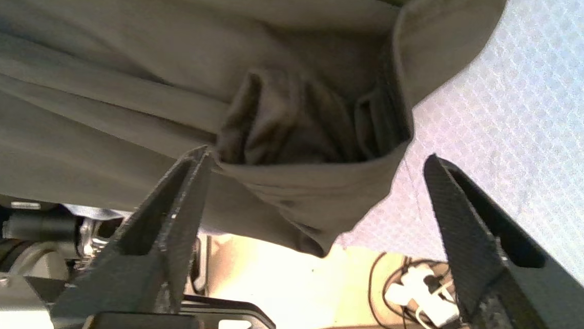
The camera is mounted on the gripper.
What's the distance to the spot at (155, 142) from the camera position? I need it in centimetres. Just the number.
17.5

Report the depth value at the spot at (140, 227). I need it in centimetres. Just the number.
8.2

Please report the distance between the lens and the spot at (29, 123). I need it in centimetres. Just the number.
17.6

Judging from the image, how far is the spot at (155, 142) from the spot at (29, 123)? I need it in centimetres. Just the number.
7.0

Can you tell if the spot at (435, 90) is more than 40 cm away from the camera? (yes/no)
No

Please estimate how far the spot at (140, 227) lies from the spot at (121, 326). I need it in centimetres. Just the number.
2.9

how far between the spot at (435, 90) and the spot at (61, 271)
I need it in centimetres. Just the number.
57.3

